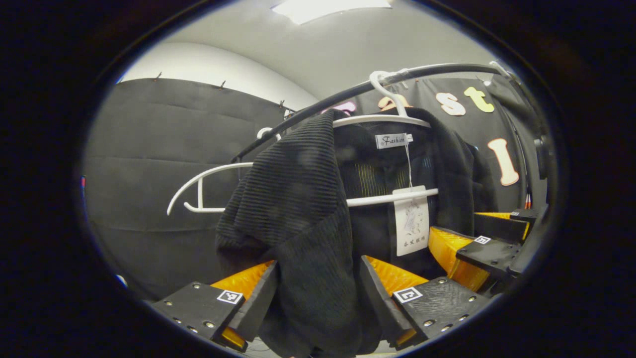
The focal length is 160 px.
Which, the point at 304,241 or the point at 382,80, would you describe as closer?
the point at 304,241

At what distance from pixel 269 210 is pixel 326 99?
22.3 cm

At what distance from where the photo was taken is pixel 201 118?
785 millimetres

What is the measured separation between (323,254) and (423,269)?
0.156m

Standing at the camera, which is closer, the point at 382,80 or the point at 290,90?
the point at 382,80

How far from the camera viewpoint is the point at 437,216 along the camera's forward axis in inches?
5.87

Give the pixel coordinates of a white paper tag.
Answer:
(411, 226)

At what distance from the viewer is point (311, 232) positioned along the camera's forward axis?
10.5 cm

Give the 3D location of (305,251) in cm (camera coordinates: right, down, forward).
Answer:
(-0.8, 5.6, 10.3)

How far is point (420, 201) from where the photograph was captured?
6.06 inches

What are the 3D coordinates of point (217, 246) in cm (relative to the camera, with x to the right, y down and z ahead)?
(-8.8, 6.5, 10.9)

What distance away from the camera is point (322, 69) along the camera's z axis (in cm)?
174.7

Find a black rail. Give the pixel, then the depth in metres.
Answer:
(308, 111), 0.261 metres

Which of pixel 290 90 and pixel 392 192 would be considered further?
pixel 290 90

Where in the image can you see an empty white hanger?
(200,193)

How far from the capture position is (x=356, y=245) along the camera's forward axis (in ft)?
0.505

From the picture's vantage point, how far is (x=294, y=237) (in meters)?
0.106

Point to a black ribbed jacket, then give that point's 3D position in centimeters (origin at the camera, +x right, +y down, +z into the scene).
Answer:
(293, 199), at (-1.8, 1.4, 11.6)

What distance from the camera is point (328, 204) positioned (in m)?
0.113

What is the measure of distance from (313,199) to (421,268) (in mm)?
180

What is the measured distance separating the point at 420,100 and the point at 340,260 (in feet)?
3.445
